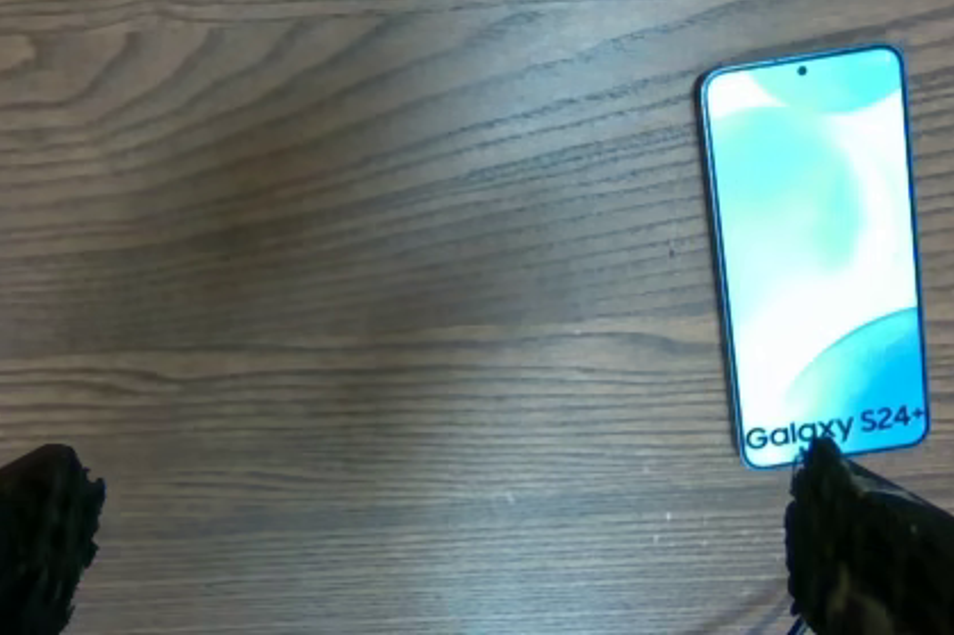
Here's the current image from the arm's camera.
(1) if the hand moves 300 mm straight ahead, does it still fall short of the phone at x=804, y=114
Reply YES or NO.
Solution: NO
(2) Where does the phone sit, left or right, with respect to the gripper?
Solution: right
